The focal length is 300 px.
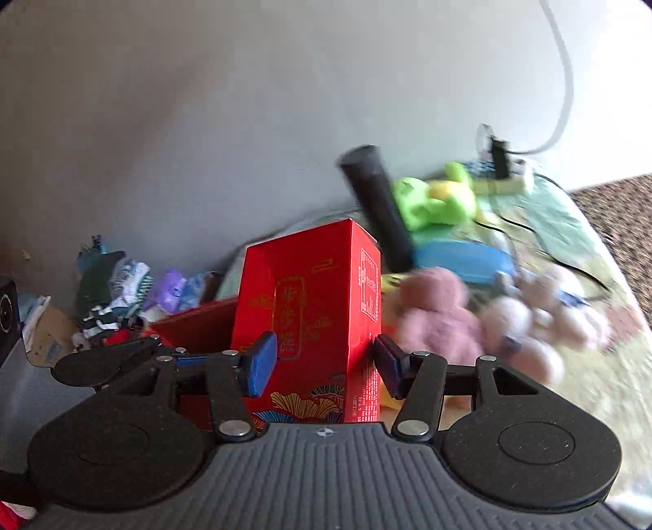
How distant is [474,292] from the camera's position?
375mm

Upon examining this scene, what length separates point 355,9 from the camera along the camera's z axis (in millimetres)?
404

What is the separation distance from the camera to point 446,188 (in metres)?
0.478

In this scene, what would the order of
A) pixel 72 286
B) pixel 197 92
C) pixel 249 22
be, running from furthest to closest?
pixel 72 286 → pixel 197 92 → pixel 249 22

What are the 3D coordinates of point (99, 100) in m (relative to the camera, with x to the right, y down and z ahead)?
(-0.614, -0.445, 0.560)

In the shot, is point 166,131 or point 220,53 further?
point 166,131

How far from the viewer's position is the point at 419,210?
525 mm

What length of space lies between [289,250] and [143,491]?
0.442ft

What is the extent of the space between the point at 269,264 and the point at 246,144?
1.828 ft

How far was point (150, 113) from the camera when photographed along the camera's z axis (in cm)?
58.8

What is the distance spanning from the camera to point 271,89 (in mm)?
537

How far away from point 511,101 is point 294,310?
613 millimetres

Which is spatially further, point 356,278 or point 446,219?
point 446,219

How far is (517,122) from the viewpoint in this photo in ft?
1.599

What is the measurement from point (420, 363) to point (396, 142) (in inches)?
22.63

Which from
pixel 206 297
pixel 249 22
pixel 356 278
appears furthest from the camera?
pixel 206 297

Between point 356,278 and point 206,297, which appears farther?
point 206,297

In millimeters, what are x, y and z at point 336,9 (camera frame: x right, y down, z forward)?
(20, -464, 409)

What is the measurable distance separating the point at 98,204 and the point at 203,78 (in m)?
0.614

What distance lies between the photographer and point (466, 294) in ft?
1.247

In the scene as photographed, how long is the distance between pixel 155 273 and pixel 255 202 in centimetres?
54.0

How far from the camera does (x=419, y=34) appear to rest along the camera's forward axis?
16.48 inches

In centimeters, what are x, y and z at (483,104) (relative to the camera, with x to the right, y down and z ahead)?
(31.4, -31.7, 48.4)
